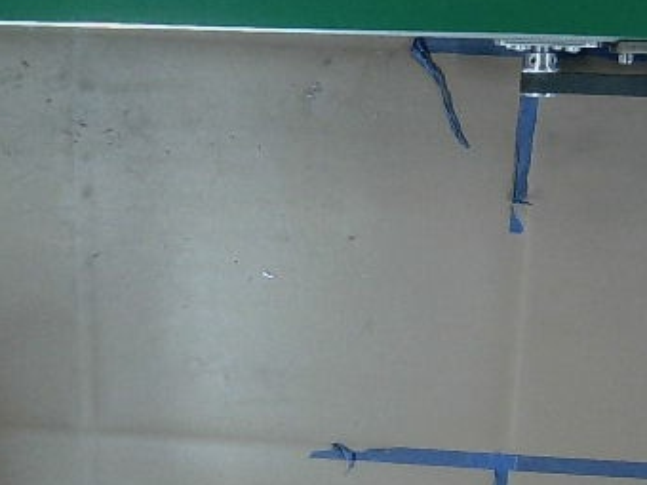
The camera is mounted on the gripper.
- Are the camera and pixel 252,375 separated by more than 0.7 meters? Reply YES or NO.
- NO
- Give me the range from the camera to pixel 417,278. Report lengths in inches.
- 19.7 inches
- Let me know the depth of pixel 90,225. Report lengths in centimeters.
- 52.7 centimeters
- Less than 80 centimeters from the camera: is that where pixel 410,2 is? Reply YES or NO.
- YES
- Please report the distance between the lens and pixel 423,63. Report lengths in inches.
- 18.7 inches
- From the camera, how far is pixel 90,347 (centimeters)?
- 54.2 centimeters
